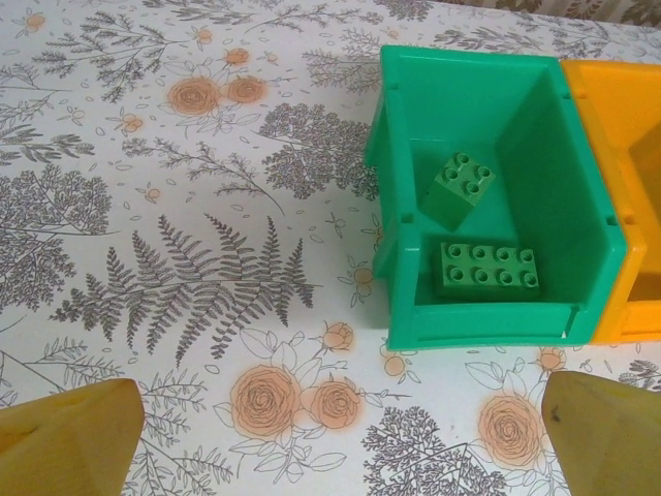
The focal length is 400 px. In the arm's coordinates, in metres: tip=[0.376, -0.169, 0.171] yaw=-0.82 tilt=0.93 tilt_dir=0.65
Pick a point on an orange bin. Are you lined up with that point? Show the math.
Orange bin: pixel (616, 95)
Where the gripper would land if it went straight down: (305, 429)
Offset right in the image ≈ 0.212 m
Offset up in the image ≈ 0.211 m
Image right, in the arm's axes = (cos(yaw), sin(yaw)) = (cos(-0.82), sin(-0.82)) = (0.682, -0.731)
Image up, in the arm's axes = (-sin(yaw), cos(yaw)) = (0.731, 0.682)
Move = offset right * image right + offset up * image up = 0.212 * (0.682, -0.731) + 0.211 * (0.731, 0.682) = (0.299, -0.011) m
Goal = tip + move = (0.376, -0.169) + (0.299, -0.011) = (0.675, -0.180) m
Distance to move = sqrt(0.299^2 + (-0.011)^2) = 0.299 m
Lined up (within 0.02 m)? 0.299 >= 0.02, so no
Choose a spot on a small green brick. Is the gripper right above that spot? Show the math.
Small green brick: pixel (462, 181)
Where the gripper would land if it went straight down: (305, 429)
Offset right in the image ≈ 0.095 m
Offset up in the image ≈ 0.144 m
Image right, in the arm's axes = (cos(yaw), sin(yaw)) = (cos(-0.82), sin(-0.82)) = (0.682, -0.731)
Image up, in the arm's axes = (-sin(yaw), cos(yaw)) = (0.731, 0.682)
Move = offset right * image right + offset up * image up = 0.095 * (0.682, -0.731) + 0.144 * (0.731, 0.682) = (0.170, 0.029) m
Goal = tip + move = (0.376, -0.169) + (0.170, 0.029) = (0.546, -0.140) m
Distance to move = sqrt(0.170^2 + 0.029^2) = 0.172 m
Lined up (within 0.02 m)? 0.172 >= 0.02, so no
